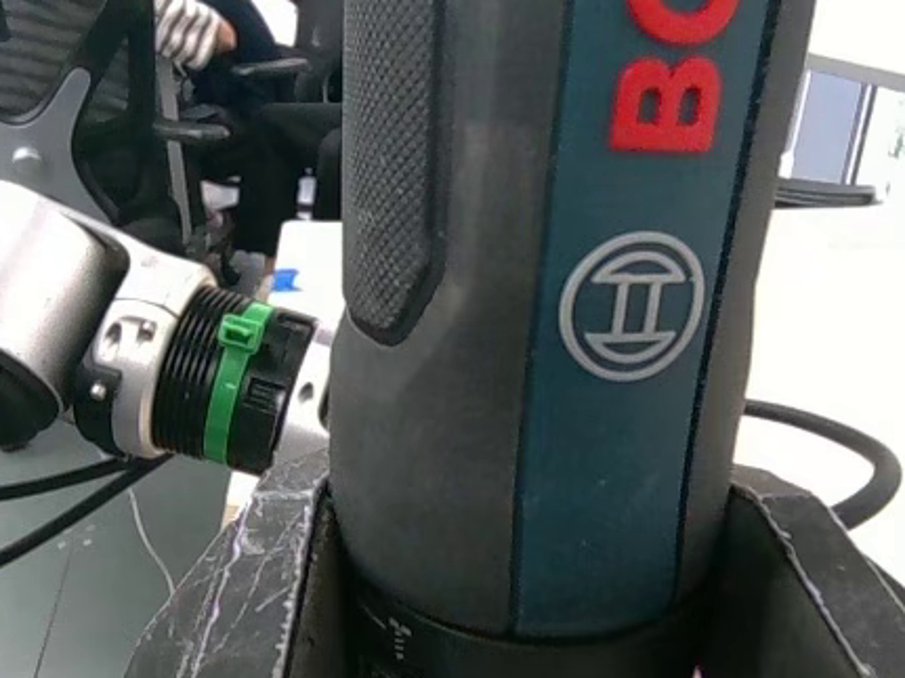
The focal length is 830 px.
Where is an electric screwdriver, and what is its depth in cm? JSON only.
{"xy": [576, 55], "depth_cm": 5.5}
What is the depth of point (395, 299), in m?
0.062
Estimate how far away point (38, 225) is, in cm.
24.2
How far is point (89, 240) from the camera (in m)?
0.250
